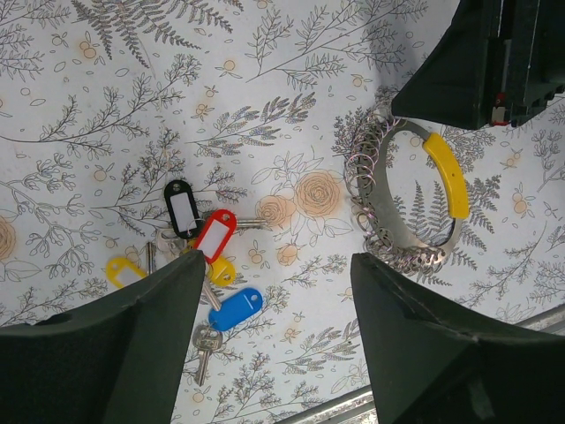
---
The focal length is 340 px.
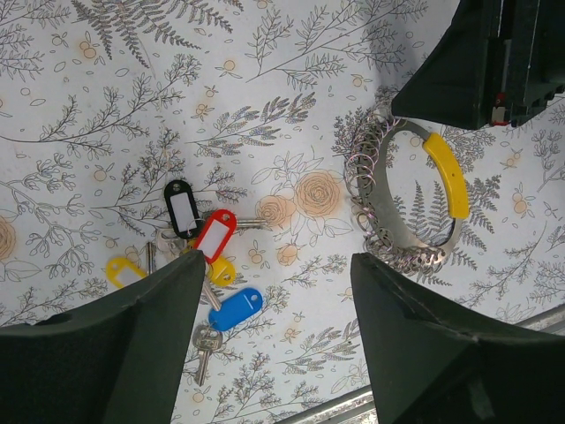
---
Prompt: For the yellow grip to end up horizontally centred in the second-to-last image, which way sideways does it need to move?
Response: left

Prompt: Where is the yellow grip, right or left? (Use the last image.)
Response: right

